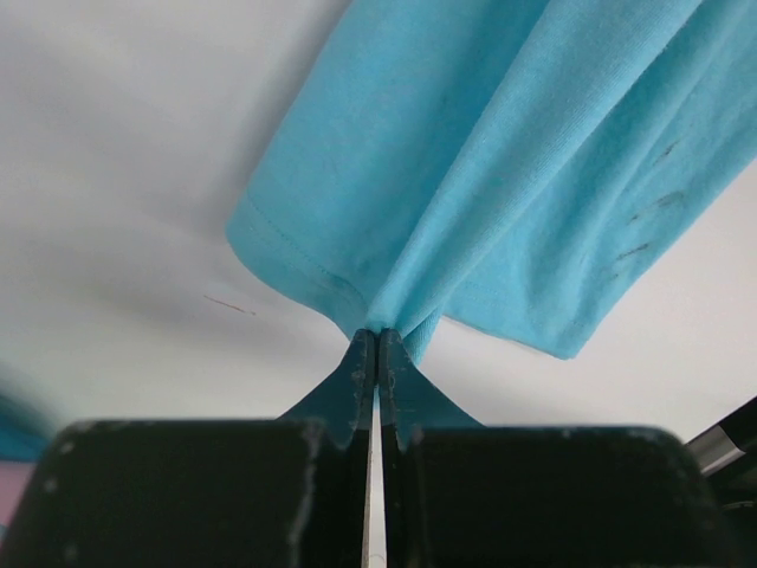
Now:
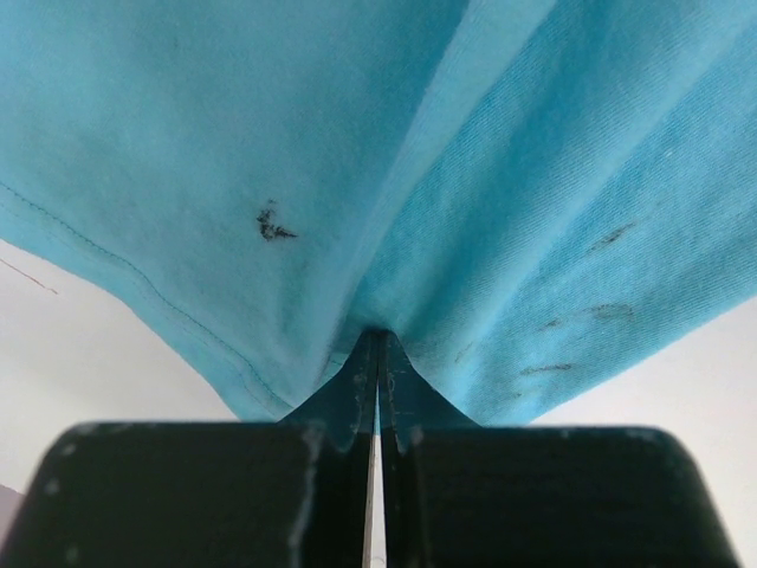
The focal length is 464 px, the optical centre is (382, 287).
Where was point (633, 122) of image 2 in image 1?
[679, 83]
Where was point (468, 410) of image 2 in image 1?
[581, 302]
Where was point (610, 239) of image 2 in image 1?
[666, 153]
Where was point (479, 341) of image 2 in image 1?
[592, 243]
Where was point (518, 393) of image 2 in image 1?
[616, 274]
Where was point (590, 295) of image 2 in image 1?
[656, 192]
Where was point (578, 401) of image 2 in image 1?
[650, 271]
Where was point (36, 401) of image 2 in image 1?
hidden
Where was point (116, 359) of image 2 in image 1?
[296, 357]
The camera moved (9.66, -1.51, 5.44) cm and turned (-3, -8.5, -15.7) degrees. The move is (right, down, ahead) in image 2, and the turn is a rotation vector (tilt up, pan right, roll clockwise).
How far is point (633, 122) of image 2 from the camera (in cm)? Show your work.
Match in image 1: (679, 83)
Lens distortion: small
With the camera's turn undone = (679, 83) rotated by (3, 8.5, 15.7) degrees = (852, 138)
Disparity in x = 852 - 633 = 219 px
Pixels from centre = 852 - 382 = 470 px
Depth = (focal length × move right - pixels from centre × move ahead) / disparity = (464 × 9.66 - 470 × 5.44) / 219 = (4482.24 - 2556.8) / 219 = 1925.44 / 219 = 8.8 cm
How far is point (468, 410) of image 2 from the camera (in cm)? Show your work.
Match in image 1: (581, 302)
Lens distortion: small
With the camera's turn undone = (581, 302) rotated by (3, 8.5, 15.7) degrees = (658, 345)
Disparity in x = 658 - 468 = 190 px
Pixels from centre = 658 - 382 = 276 px
Depth = (focal length × move right - pixels from centre × move ahead) / disparity = (464 × 9.66 - 276 × 5.44) / 190 = (4482.24 - 1501.44) / 190 = 2980.8 / 190 = 15.7 cm
